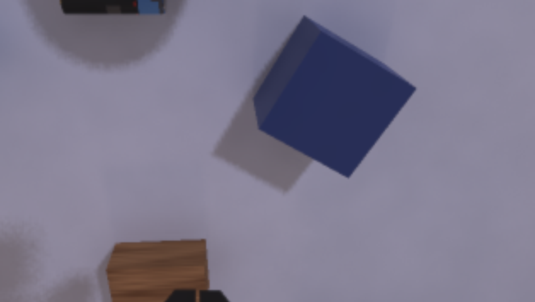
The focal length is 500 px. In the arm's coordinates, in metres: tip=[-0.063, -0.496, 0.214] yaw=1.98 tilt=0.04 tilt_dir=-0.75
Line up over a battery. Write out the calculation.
Battery: at (113, 0)
Spot straight below the gripper: (212, 109)
Gap right in the image ~ -0.043 m
Gap up in the image ~ 0.049 m
Image right, in the arm's axes = (cos(yaw), sin(yaw)) = (cos(1.98), sin(1.98)) = (-0.398, 0.917)
Image up, in the arm's axes = (-sin(yaw), cos(yaw)) = (-0.917, -0.398)
Move = gap right * image right + gap up * image up = -0.043 * (-0.398, 0.917) + 0.049 * (-0.917, -0.398) = (-0.028, -0.059) m
New position = tip + move = (-0.063, -0.496) + (-0.028, -0.059) = (-0.091, -0.555) m
Distance to move = sqrt((-0.028)**2 + (-0.059)**2) = 0.065 m
Lined up already (within 0.02 m)? 0.065 >= 0.02, so no
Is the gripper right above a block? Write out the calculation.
Block: at (155, 273)
Spot straight below the gripper: (212, 109)
Gap right in the image ~ -0.026 m
Gap up in the image ~ -0.079 m
Image right, in the arm's axes = (cos(yaw), sin(yaw)) = (cos(1.98), sin(1.98)) = (-0.398, 0.917)
Image up, in the arm's axes = (-sin(yaw), cos(yaw)) = (-0.917, -0.398)
Move = gap right * image right + gap up * image up = -0.026 * (-0.398, 0.917) + (-0.079) * (-0.917, -0.398) = (0.083, 0.008) m
New position = tip + move = (-0.063, -0.496) + (0.083, 0.008) = (0.020, -0.488) m
Distance to move = sqrt(0.083**2 + 0.008**2) = 0.083 m
Lined up (within 0.02 m)? 0.083 >= 0.02, so no
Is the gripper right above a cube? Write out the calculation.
Cube: at (329, 98)
Spot straight below the gripper: (212, 109)
Gap right in the image ~ 0.045 m
Gap up in the image ~ 0.019 m
Image right, in the arm's axes = (cos(yaw), sin(yaw)) = (cos(1.98), sin(1.98)) = (-0.398, 0.917)
Image up, in the arm's axes = (-sin(yaw), cos(yaw)) = (-0.917, -0.398)
Move = gap right * image right + gap up * image up = 0.045 * (-0.398, 0.917) + 0.019 * (-0.917, -0.398) = (-0.035, 0.034) m
New position = tip + move = (-0.063, -0.496) + (-0.035, 0.034) = (-0.098, -0.462) m
Distance to move = sqrt((-0.035)**2 + 0.034**2) = 0.049 m
Lined up (within 0.02 m)? 0.049 >= 0.02, so no
